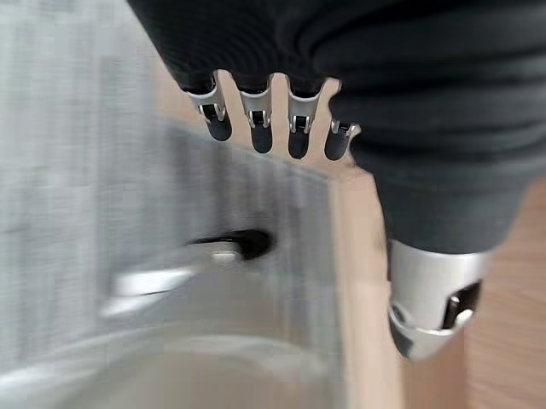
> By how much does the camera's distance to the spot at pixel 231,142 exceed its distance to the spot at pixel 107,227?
Roughly 9.2 centimetres.
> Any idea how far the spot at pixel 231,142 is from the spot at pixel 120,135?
I get 21.4 centimetres.
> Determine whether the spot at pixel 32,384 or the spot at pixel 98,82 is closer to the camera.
It looks like the spot at pixel 32,384 is nearer.
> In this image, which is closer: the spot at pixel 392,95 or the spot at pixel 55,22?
I'd say the spot at pixel 392,95.
